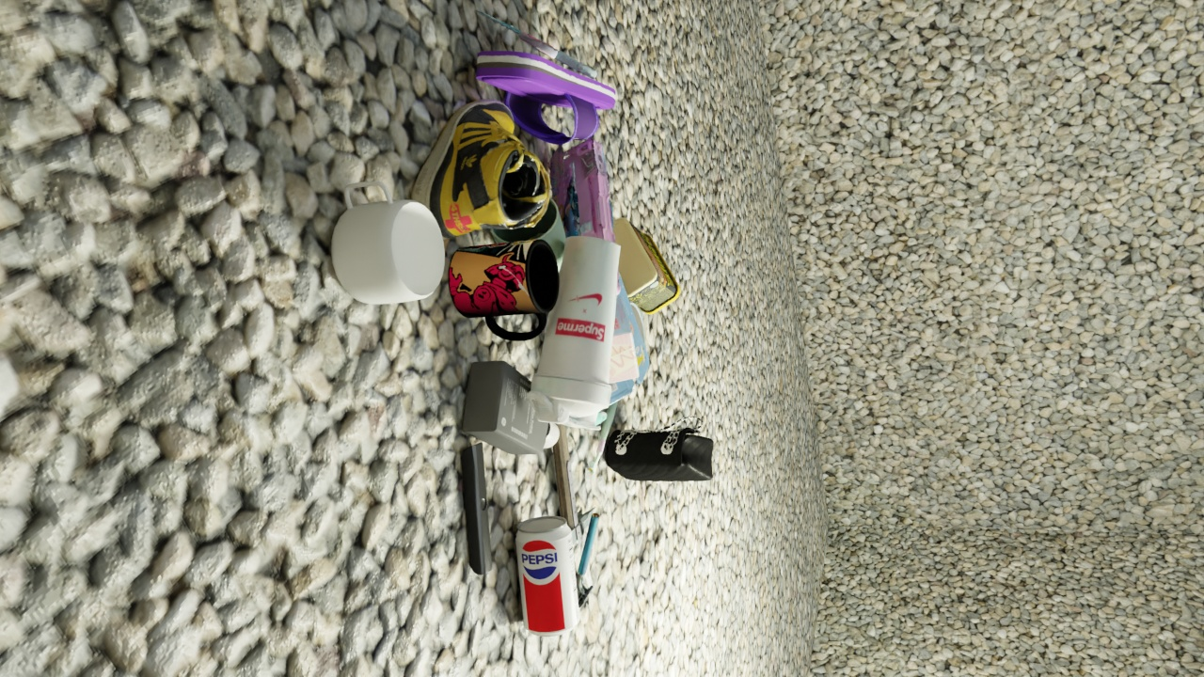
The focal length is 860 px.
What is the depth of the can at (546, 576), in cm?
106.6
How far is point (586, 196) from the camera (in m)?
1.108
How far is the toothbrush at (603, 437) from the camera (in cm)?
133.5
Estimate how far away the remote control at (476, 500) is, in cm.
97.3
